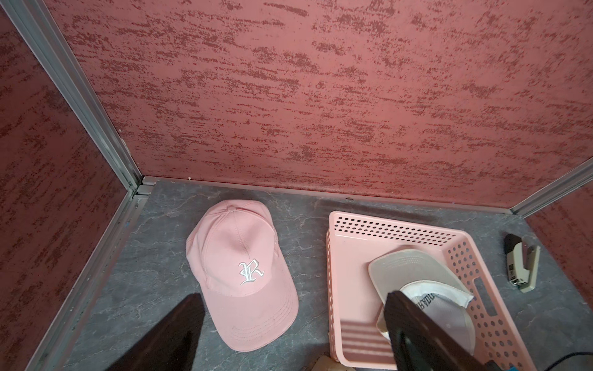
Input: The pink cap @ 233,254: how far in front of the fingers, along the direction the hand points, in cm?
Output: about 20.7 cm
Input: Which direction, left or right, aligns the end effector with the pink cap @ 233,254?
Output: left
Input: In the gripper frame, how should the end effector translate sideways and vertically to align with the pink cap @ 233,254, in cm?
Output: left: 10.4 cm, then down: 17.5 cm
